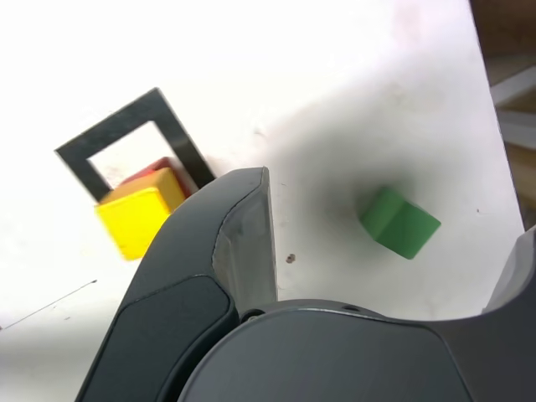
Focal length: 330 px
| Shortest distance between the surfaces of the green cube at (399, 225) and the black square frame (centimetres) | 13.2 |
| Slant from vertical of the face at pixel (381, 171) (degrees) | 90 |
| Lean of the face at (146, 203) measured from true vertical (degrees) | 86 |
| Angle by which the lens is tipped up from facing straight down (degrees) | 22 |
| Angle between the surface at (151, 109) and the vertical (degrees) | 90 |
